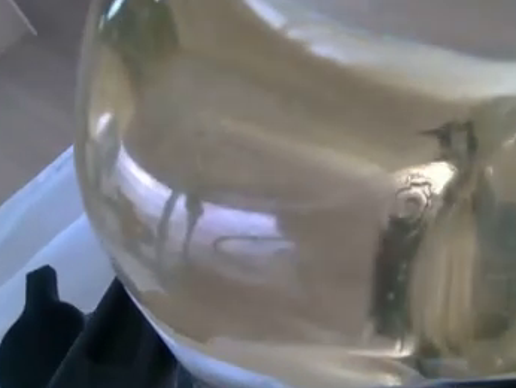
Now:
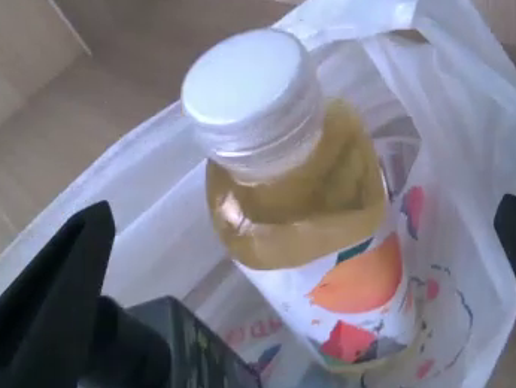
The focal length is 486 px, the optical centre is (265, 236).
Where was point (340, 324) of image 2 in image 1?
moved
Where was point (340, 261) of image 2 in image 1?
moved
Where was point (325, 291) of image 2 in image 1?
moved
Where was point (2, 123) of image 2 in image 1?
out of view
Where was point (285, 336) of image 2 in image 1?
hidden
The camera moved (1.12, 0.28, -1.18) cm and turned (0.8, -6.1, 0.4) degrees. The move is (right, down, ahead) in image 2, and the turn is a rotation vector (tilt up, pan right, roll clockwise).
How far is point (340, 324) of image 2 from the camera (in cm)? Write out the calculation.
Same point in image 1: it moved, so can't triangulate
Depth ≈ 20.5 cm
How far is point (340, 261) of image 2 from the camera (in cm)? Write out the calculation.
Same point in image 1: it moved, so can't triangulate
Depth ≈ 17.6 cm
